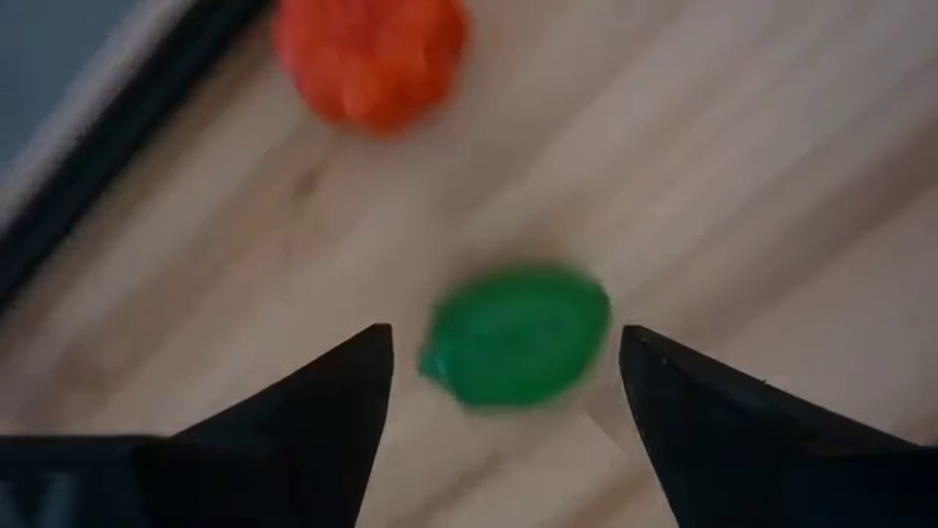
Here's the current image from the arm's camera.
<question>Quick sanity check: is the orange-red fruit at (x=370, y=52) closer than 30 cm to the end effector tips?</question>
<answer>Yes</answer>
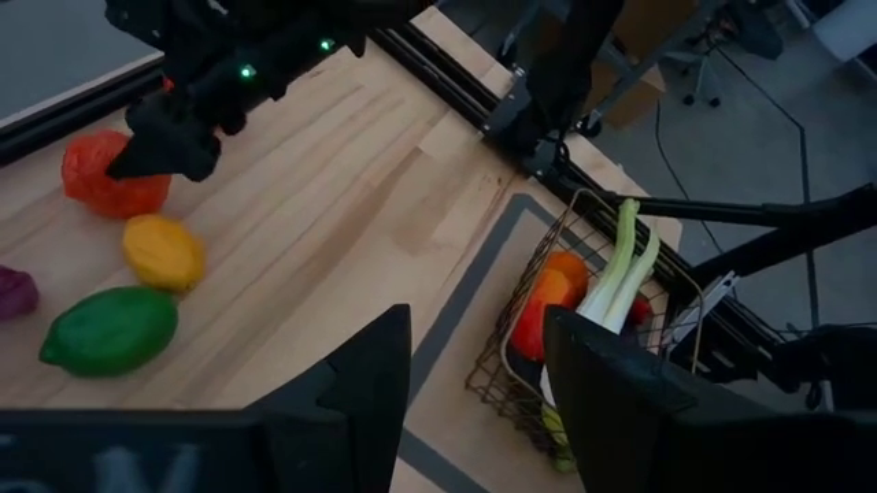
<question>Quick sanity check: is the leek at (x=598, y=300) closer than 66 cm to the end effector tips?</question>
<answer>Yes</answer>
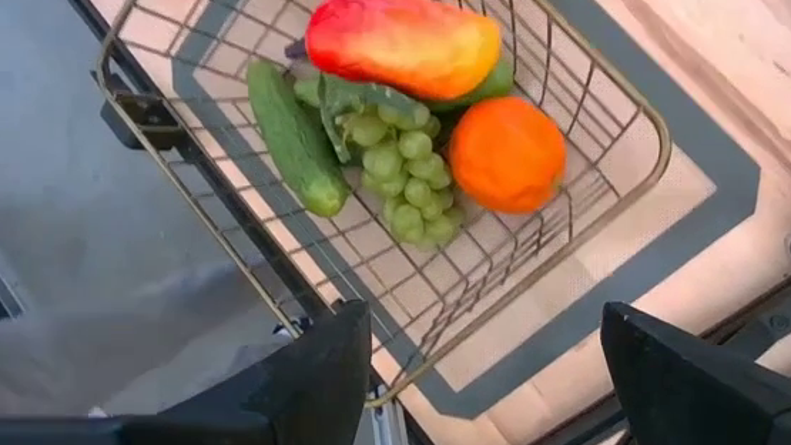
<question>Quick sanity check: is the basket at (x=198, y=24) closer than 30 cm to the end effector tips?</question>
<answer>No</answer>
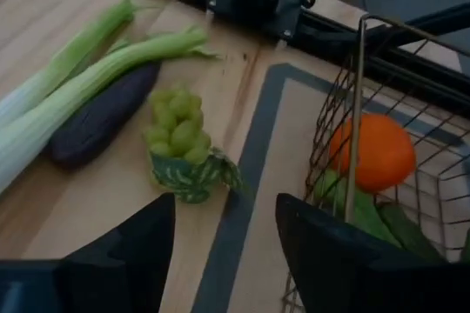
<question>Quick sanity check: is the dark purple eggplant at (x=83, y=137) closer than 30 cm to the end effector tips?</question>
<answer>Yes</answer>
